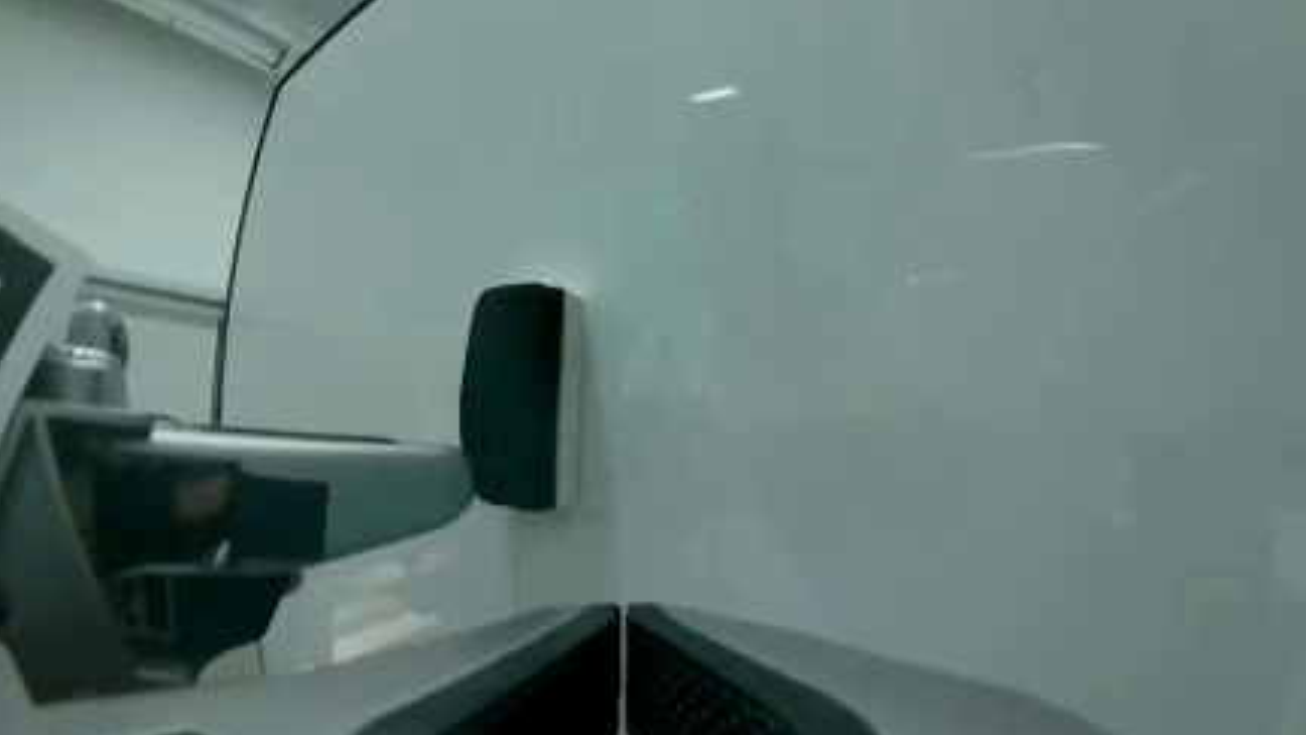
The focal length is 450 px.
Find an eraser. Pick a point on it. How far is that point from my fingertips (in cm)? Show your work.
Where the fingertips would meet: pixel (584, 593), depth ≈ 10.7 cm
Eraser: pixel (518, 400), depth ≈ 20.8 cm
Forward = object depth − fingertip depth = 20.8 − 10.7 = 10.1 cm
Right of the fingertips ≈ -3.7 cm
Down from the fingertips ≈ -4.3 cm
Distance = √(forward² + right² + down²) = √(10.1² + (-3.7)² + (-4.3)²) = 11.6 cm
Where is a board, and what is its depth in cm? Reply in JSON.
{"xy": [938, 219], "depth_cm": 16.0}
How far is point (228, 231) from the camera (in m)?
1.620
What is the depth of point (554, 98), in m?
0.261
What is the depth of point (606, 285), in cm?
22.9
